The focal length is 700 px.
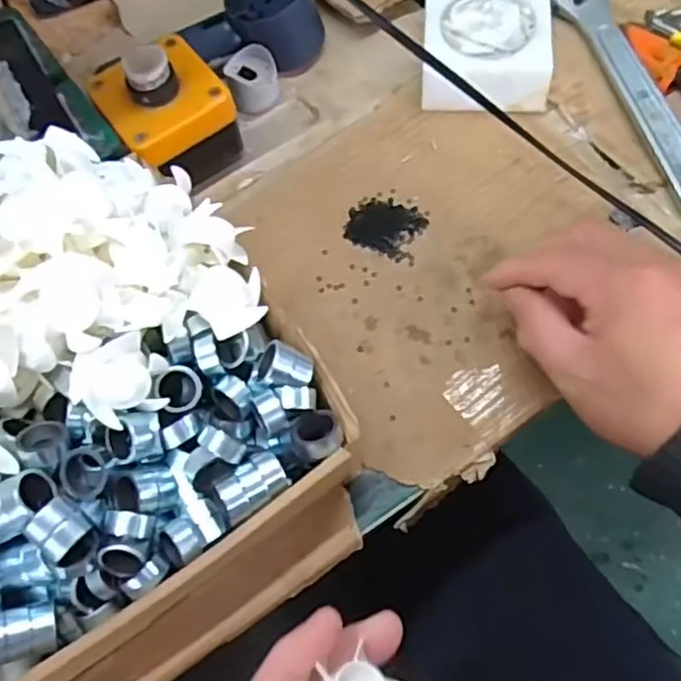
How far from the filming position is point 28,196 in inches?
12.21

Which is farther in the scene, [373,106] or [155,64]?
[373,106]

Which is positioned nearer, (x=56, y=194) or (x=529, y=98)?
(x=56, y=194)

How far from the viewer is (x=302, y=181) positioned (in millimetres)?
456

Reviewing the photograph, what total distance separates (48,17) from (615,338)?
472 mm

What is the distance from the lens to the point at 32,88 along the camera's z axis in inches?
16.21

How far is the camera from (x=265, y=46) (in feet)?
1.502

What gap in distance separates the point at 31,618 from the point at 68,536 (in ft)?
0.162

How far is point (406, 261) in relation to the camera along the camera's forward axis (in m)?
0.433

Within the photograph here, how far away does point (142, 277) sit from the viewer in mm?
336

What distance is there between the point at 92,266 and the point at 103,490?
0.104m

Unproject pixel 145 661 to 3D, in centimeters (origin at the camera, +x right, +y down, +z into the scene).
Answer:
(-10.0, 16.6, 36.4)

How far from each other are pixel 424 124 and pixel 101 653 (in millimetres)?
369

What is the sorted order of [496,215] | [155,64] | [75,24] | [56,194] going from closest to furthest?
1. [56,194]
2. [155,64]
3. [496,215]
4. [75,24]

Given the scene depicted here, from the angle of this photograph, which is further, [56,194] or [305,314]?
[305,314]

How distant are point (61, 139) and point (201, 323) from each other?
0.122 m

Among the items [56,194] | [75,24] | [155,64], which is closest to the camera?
[56,194]

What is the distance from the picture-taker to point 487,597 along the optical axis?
55.4 centimetres

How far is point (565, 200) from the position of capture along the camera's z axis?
448 millimetres

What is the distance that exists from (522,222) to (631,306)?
5.46 inches

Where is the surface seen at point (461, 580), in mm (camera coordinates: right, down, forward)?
(99, 196, 574)

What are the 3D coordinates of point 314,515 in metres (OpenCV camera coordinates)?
(-0.014, 0.095, 0.381)

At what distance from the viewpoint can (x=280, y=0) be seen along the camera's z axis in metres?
0.460
